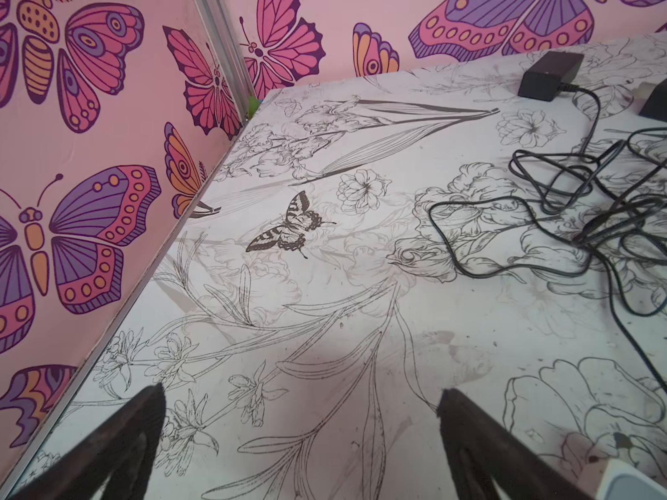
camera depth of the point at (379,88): 0.42 meters
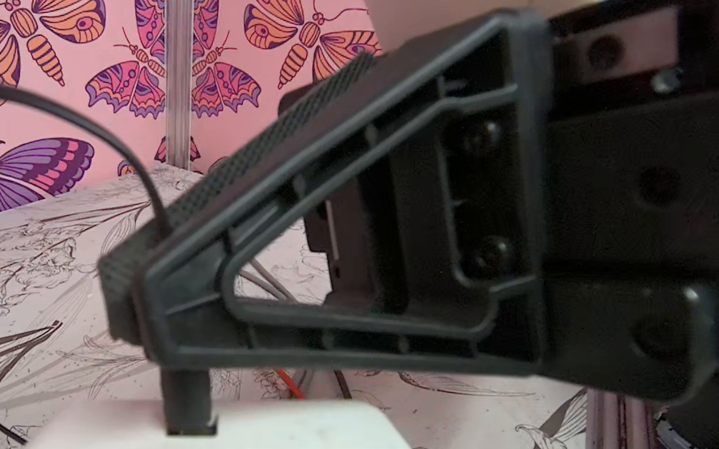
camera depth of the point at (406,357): 0.09 meters
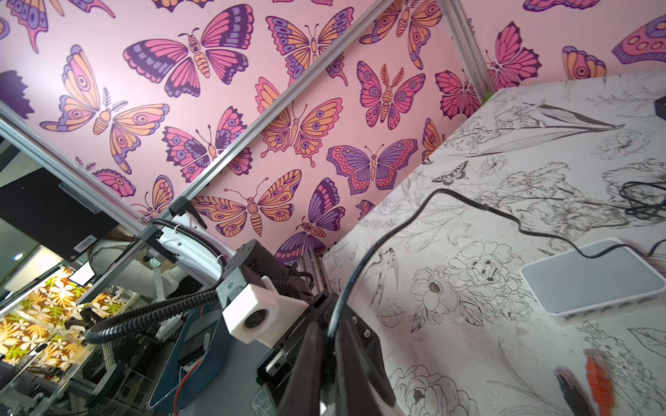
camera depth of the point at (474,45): 0.67 meters
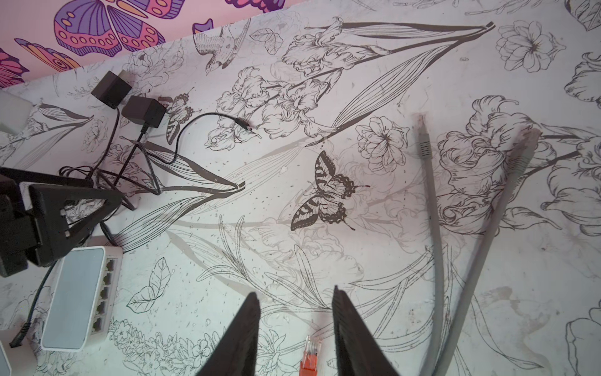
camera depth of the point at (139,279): 0.26 meters
